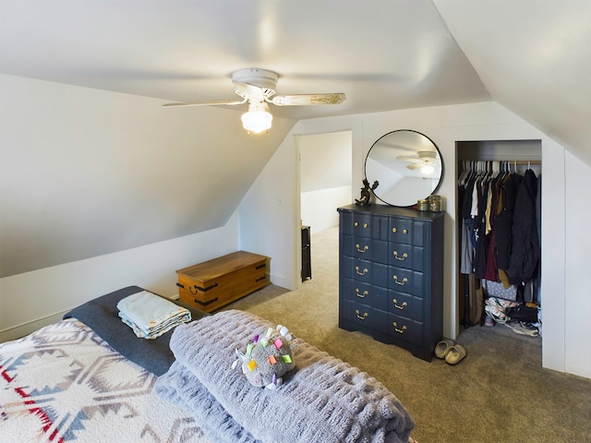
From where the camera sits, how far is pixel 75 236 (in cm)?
293

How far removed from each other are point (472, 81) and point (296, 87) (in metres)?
1.02

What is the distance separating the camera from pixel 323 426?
39.1 inches

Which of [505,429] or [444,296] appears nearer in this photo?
[505,429]

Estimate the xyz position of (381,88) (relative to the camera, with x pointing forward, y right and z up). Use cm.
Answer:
(218, 54, 84)

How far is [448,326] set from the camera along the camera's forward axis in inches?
121

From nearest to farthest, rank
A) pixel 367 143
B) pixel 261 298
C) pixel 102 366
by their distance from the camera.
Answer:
pixel 102 366 < pixel 367 143 < pixel 261 298

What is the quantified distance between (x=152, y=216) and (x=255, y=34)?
2.56m

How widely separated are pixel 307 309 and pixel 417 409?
164cm

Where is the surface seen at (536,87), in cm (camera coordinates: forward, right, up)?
(125, 86, 48)

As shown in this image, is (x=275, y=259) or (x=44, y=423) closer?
(x=44, y=423)

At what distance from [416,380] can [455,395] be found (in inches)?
10.7

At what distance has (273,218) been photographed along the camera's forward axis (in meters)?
4.21

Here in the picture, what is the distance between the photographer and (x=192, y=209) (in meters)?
3.79

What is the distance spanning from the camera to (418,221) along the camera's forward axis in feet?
8.86

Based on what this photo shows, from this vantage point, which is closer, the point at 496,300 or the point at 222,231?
the point at 496,300

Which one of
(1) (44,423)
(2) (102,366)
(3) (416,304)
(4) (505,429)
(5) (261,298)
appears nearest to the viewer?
(1) (44,423)

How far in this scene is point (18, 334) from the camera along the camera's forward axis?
2893 mm

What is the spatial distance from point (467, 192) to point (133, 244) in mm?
3219

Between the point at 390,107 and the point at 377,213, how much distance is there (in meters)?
0.92

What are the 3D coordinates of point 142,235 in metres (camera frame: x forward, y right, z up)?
(3.54, -1.56, -0.15)

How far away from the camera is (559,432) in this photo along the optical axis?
2.02 m

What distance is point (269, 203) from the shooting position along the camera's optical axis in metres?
4.23
